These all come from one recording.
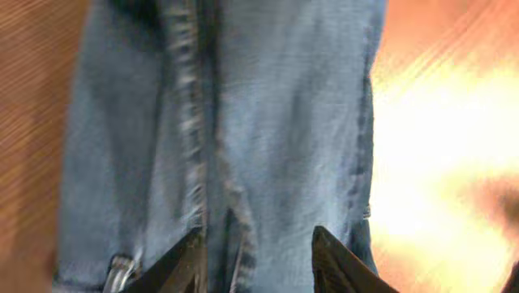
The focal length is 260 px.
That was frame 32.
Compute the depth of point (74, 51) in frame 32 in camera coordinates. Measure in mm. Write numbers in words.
one hundred eighty-eight millimetres
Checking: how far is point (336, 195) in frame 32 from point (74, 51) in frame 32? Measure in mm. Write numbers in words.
two hundred twenty-two millimetres
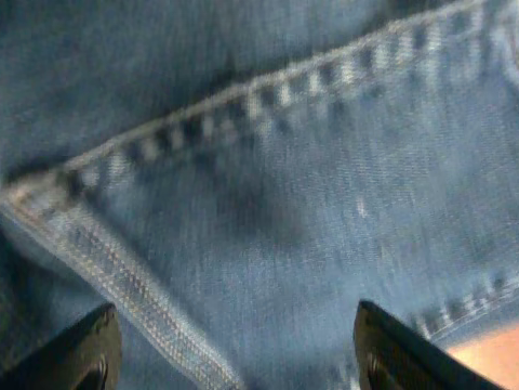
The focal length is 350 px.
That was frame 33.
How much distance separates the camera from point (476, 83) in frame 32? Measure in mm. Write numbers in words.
three hundred fifty millimetres
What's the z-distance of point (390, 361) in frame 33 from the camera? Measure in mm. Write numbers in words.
seventy-five millimetres
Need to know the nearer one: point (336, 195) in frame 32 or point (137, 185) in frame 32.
point (137, 185) in frame 32
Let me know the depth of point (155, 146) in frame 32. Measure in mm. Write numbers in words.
one hundred seventy millimetres
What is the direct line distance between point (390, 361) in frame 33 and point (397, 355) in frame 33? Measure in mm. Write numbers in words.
five millimetres
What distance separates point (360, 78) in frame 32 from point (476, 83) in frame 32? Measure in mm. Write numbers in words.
two hundred fifty-five millimetres
